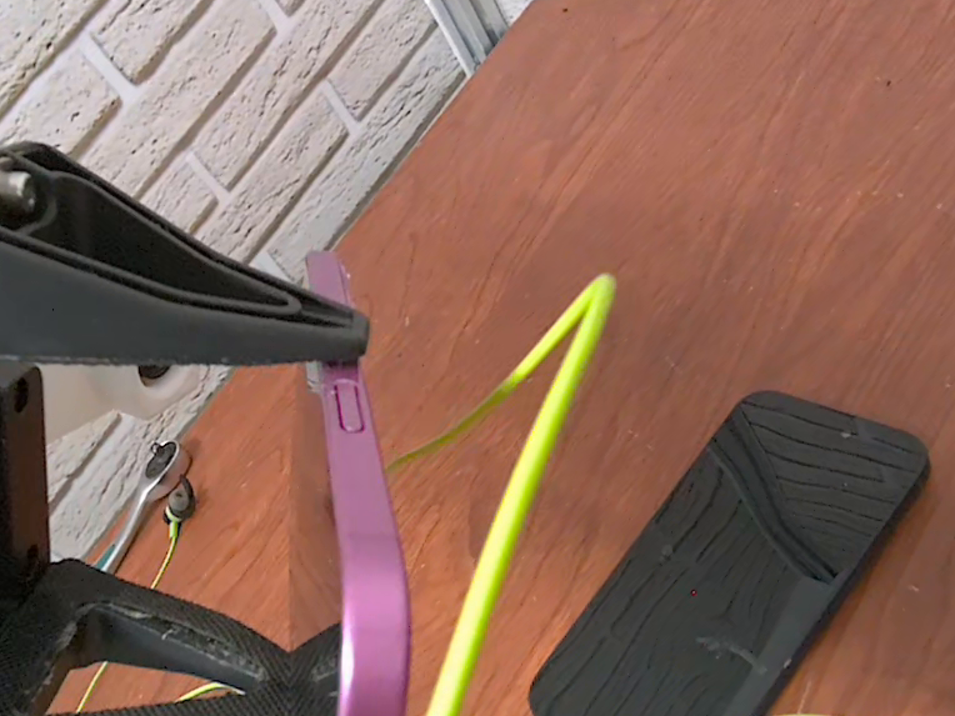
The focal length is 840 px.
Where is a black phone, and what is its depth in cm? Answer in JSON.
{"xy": [688, 642], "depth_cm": 28.2}
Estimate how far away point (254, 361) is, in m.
0.141
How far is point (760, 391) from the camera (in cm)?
31.6
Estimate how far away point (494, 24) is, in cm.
68.1
